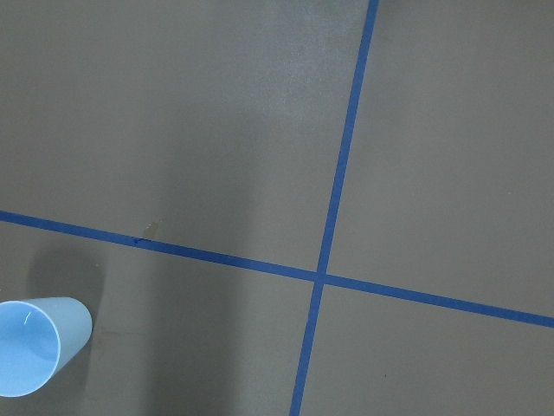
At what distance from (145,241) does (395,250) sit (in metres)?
0.26

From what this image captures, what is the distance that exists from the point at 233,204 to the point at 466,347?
28.0 centimetres

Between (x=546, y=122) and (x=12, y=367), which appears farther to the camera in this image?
(x=546, y=122)

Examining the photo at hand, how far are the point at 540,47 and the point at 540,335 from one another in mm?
306

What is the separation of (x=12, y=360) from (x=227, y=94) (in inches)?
12.81

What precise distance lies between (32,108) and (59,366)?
0.852ft

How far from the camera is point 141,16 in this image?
423mm

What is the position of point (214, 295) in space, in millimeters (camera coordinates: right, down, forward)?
(-64, 90, 408)

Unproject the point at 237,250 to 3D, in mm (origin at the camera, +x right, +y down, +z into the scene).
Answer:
(-41, 45, 411)

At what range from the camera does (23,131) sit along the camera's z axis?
414mm

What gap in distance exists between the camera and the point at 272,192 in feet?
1.36

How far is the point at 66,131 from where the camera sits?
16.33 inches

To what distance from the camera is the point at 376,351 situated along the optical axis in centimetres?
40.7

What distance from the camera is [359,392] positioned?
0.40 meters

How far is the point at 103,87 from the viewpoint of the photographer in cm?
41.8

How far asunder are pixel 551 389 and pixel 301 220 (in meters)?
0.31

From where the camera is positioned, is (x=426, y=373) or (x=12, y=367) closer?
(x=12, y=367)

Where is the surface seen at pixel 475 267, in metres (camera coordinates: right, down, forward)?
(0.206, 0.063, 0.413)

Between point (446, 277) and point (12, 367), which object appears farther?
point (446, 277)

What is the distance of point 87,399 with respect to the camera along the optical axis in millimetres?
402

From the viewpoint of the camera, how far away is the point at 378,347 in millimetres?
407
